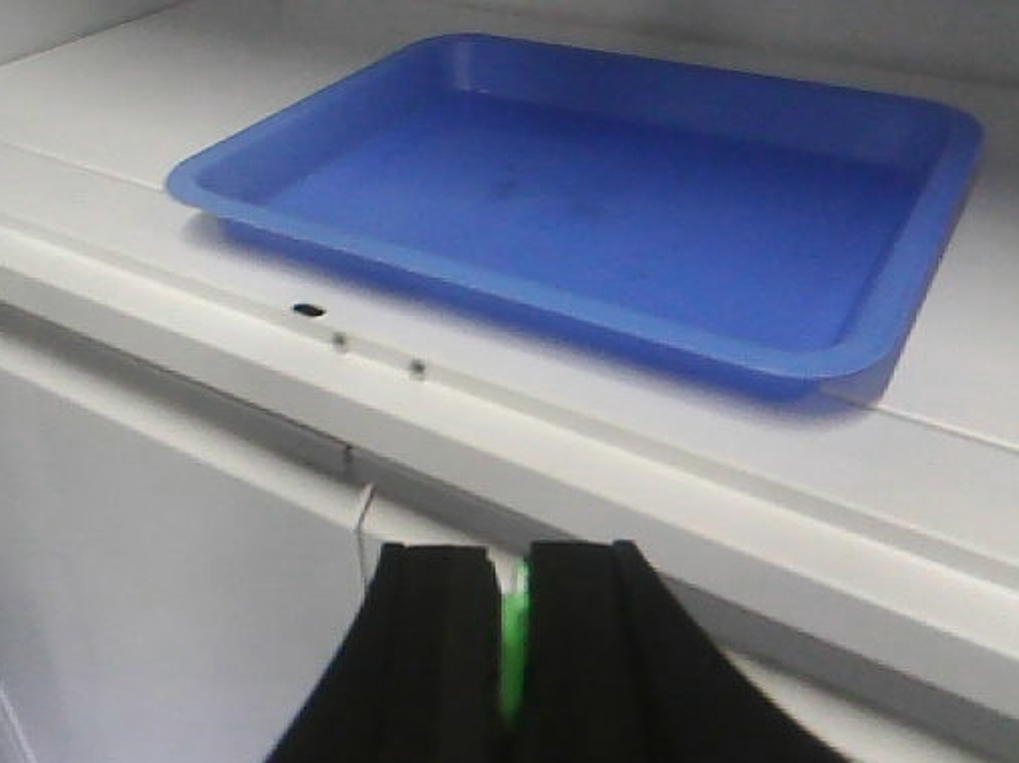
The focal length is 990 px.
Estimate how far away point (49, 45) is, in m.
0.728
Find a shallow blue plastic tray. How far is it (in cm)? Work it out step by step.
Position in the image: (738, 228)
Endpoints: (209, 150), (937, 261)
Size in pixels = sqrt((937 - 209)**2 + (261 - 150)**2) = 736 px
Actual size ~ 33.2 cm
Depth = focal length * actual size / size in pixels = 990 * 33.2 / 736 = 44.7 cm
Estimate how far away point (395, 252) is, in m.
0.398
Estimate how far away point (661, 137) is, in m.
0.555
